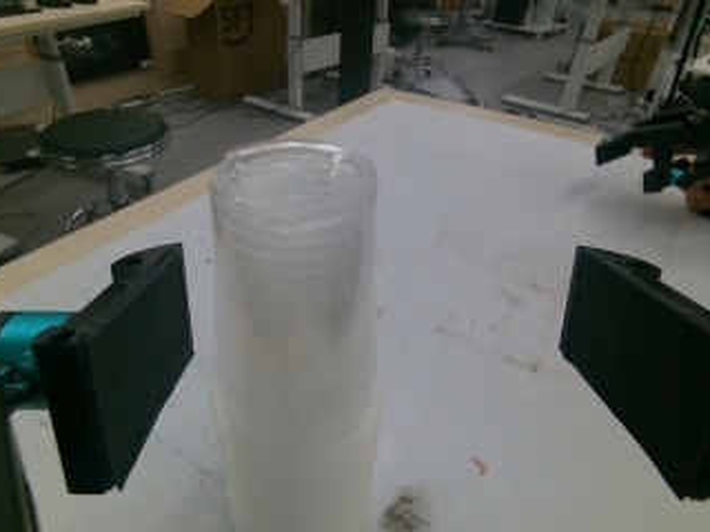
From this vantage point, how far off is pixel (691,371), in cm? Depth: 7.3 centimeters.
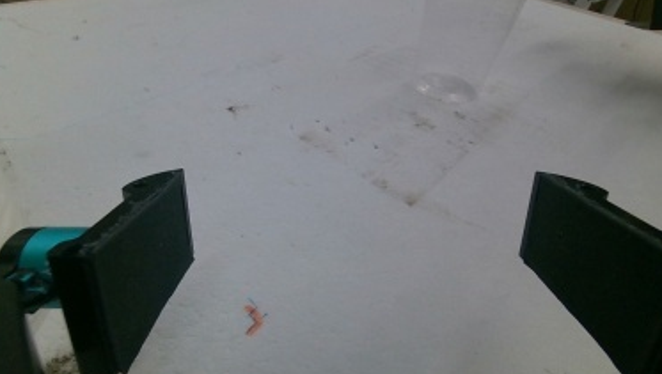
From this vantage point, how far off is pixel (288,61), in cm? Depth: 28.7 centimeters.
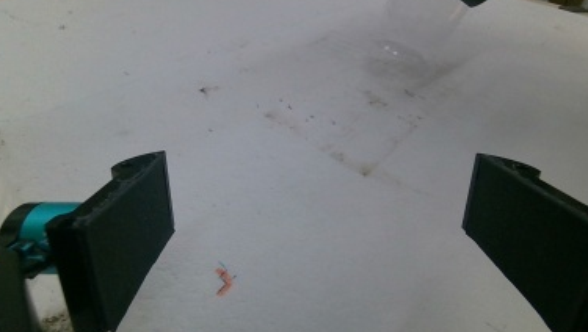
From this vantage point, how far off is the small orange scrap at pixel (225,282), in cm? Depth: 12.7 centimeters.
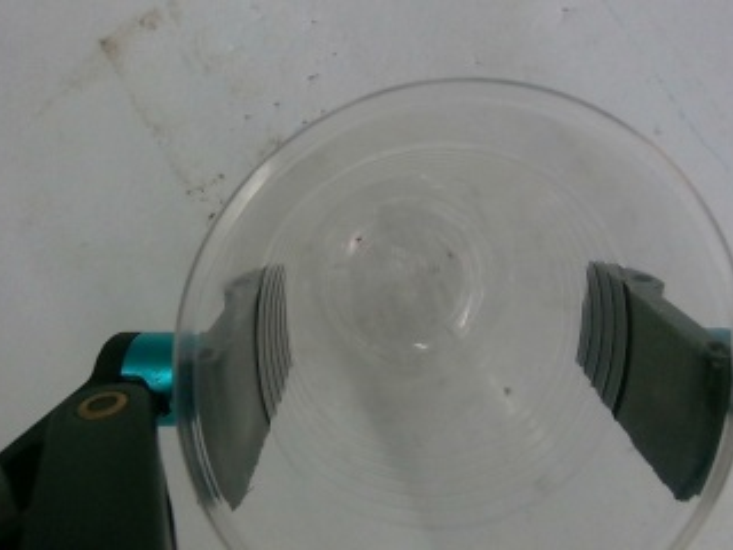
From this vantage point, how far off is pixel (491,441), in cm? Depth: 15.9 centimeters.
